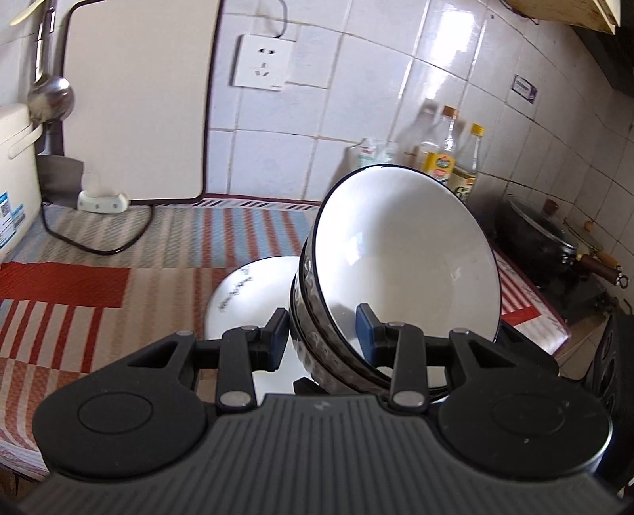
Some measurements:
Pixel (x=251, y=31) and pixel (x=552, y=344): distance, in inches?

29.3

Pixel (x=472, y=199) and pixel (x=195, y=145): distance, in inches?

27.4

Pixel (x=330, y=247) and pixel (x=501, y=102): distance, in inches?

27.5

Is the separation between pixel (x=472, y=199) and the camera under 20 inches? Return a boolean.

false

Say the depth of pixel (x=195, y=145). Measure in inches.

16.7

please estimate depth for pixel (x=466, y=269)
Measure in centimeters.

16.8

